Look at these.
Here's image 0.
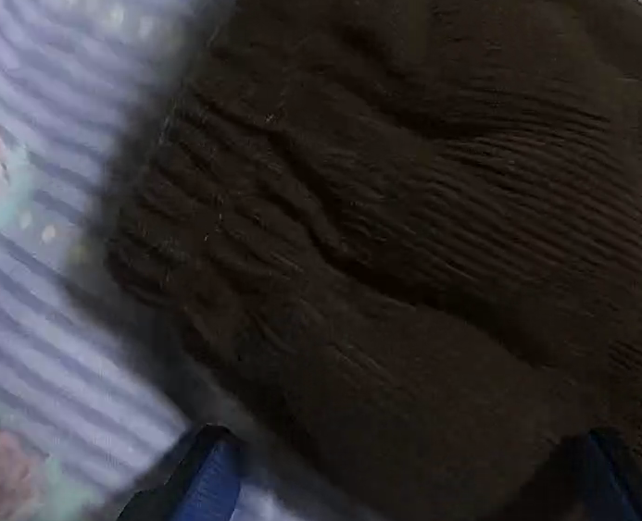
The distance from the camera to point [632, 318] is 0.10 m.
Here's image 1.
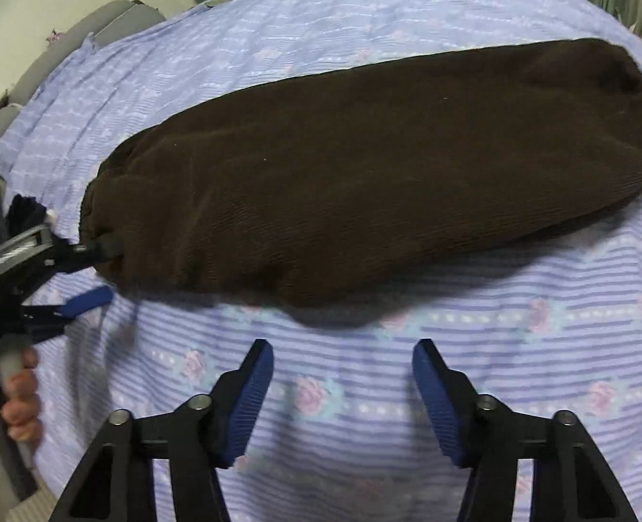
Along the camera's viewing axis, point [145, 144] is 0.22 m out.
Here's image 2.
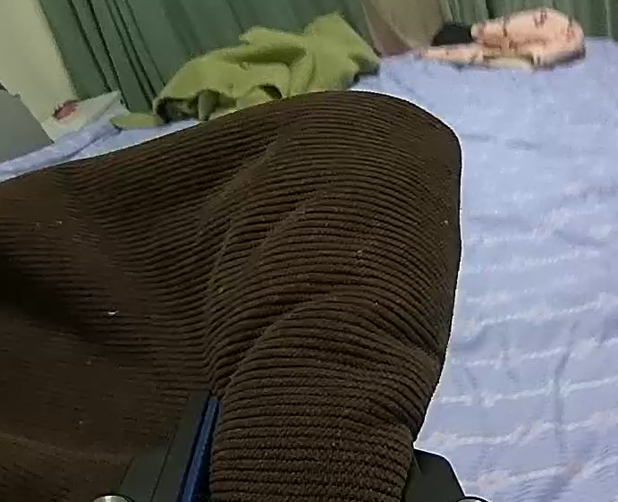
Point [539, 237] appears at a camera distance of 0.71 m.
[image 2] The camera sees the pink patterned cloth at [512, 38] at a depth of 1.29 m.
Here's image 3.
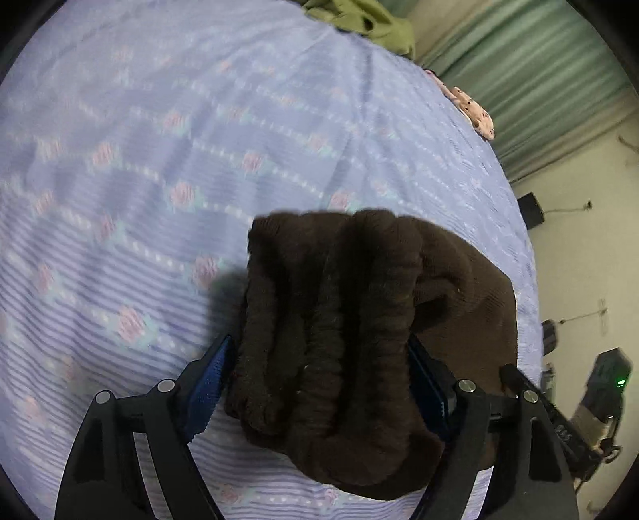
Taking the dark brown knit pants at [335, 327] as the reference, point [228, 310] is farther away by 0.06 m.
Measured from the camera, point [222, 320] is 0.15 m away.
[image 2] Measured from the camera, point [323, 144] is 0.14 m away.
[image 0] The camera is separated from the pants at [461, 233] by 0.10 m.
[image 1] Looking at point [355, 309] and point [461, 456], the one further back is point [355, 309].
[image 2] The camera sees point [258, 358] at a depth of 0.11 m.
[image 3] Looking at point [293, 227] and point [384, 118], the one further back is point [384, 118].
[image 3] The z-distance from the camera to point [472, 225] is 0.35 m.
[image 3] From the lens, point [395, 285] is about 0.08 m away.
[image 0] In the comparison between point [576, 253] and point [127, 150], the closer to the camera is point [576, 253].
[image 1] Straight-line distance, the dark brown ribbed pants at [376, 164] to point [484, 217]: 0.07 m.
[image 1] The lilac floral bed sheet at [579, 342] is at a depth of 0.11 m.
